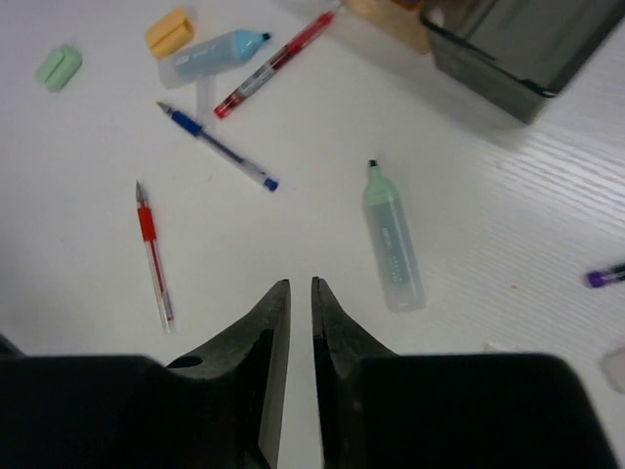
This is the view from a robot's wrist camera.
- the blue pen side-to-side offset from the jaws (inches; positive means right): -2.7
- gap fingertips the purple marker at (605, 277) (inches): 7.1
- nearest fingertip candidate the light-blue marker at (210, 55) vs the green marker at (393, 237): green marker
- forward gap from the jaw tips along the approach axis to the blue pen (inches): 6.8
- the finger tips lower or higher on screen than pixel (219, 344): higher
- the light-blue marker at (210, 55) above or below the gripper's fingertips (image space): above
